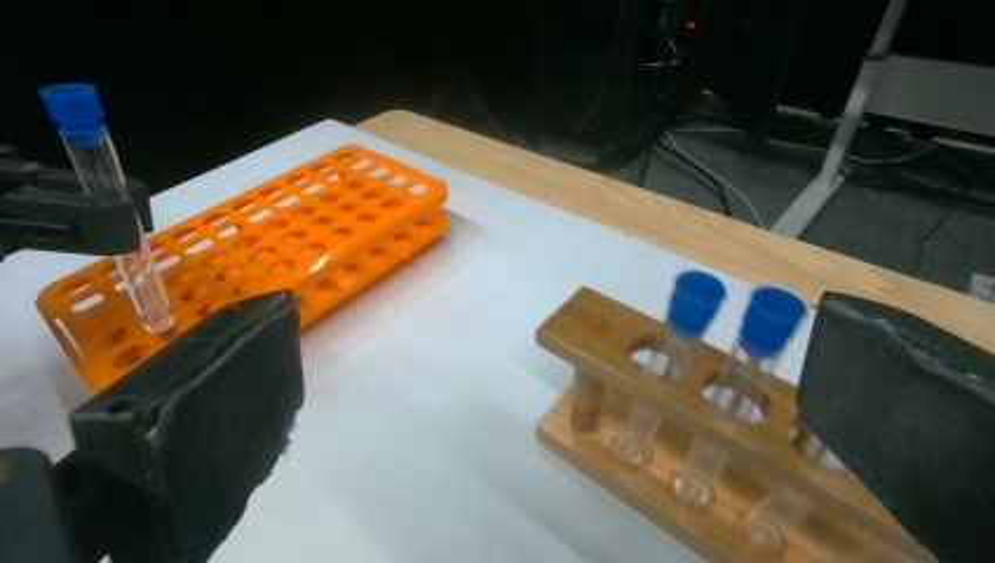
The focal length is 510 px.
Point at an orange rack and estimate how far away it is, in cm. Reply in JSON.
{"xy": [322, 228], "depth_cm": 34.2}
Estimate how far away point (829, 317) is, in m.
0.08
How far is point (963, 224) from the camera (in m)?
1.37
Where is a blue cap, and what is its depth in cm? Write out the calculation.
Position in the image: (695, 299)
Opposite edges: (684, 337), (705, 272)
Size in the image = √((705 − 684)² + (337 − 272)²) = 68 px
True size ≈ 2.2 cm
Depth = focal length × true size / size in the image = 510 × 2.2 / 68 = 16.5 cm
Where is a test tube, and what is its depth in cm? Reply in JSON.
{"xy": [73, 109], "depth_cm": 18.1}
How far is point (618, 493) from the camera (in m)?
0.24
